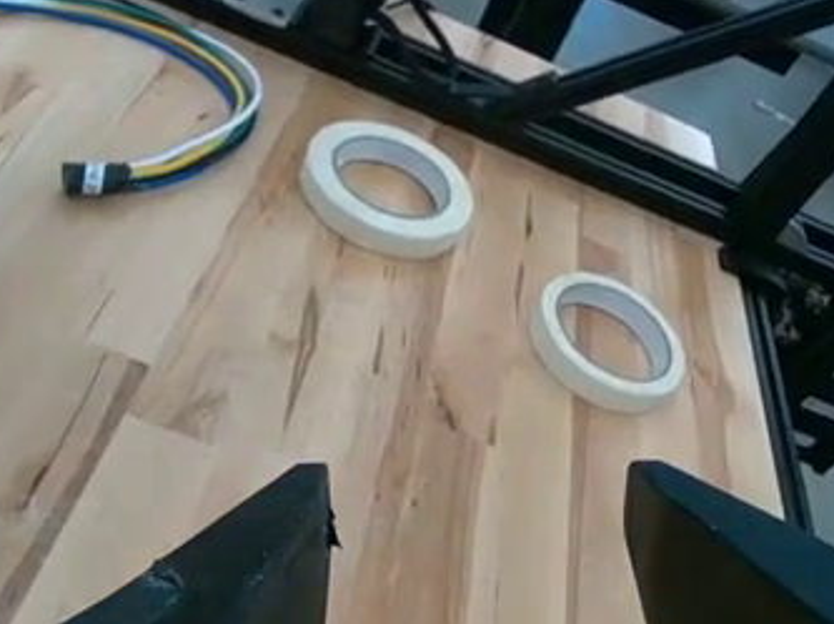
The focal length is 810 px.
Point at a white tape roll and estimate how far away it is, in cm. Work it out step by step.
Pixel: (349, 141)
Opposite edges: (305, 163), (469, 217)
Span in the image = √((469 − 305)² + (217 − 163)²) = 173 px
True span ≈ 11.1 cm
Depth = focal length × true span / span in the image = 810 × 11.1 / 173 = 52.0 cm
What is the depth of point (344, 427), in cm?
40.7
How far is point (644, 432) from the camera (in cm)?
48.2
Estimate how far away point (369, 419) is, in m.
0.417
